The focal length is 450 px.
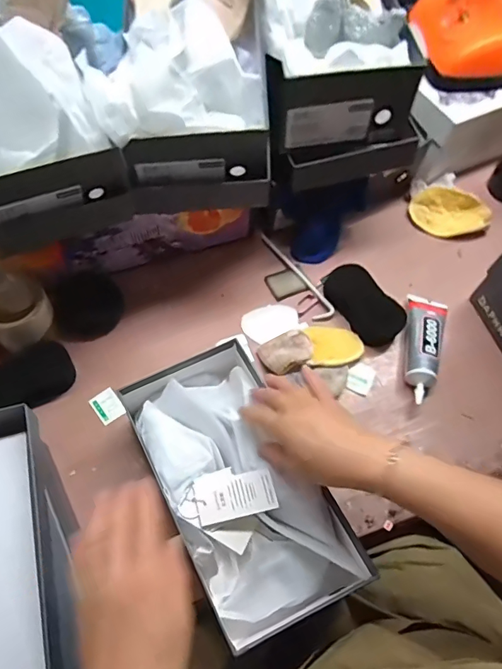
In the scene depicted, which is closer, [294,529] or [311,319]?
[294,529]

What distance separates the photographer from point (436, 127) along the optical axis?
28.96 inches

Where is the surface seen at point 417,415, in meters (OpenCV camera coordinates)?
(0.210, 0.109, 0.594)

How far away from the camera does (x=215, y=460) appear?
0.467 meters

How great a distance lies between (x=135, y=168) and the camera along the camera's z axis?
520mm

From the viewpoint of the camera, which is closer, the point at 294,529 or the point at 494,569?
the point at 494,569

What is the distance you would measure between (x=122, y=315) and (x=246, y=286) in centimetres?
19.3

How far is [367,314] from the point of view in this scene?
2.158ft

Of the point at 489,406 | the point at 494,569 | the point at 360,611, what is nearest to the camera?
the point at 494,569

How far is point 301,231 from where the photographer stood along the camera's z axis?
700 millimetres

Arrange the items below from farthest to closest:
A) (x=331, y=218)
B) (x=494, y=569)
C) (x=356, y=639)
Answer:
(x=331, y=218)
(x=356, y=639)
(x=494, y=569)

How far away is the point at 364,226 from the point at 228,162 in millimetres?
286

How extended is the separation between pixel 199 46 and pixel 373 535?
1.807 feet

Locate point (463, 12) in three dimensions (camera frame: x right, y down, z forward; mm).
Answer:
(290, -442, 734)

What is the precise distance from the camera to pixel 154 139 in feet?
1.642

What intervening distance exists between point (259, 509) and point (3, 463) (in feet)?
1.041

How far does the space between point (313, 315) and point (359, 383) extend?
0.121 meters

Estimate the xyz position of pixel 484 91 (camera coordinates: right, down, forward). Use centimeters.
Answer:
(33.3, -34.5, 75.2)

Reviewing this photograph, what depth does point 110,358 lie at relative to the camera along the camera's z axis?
627mm

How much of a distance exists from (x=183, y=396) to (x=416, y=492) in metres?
0.256

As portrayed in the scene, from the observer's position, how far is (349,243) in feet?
2.384

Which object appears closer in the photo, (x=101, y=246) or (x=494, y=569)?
(x=494, y=569)

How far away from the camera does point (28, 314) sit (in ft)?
1.876
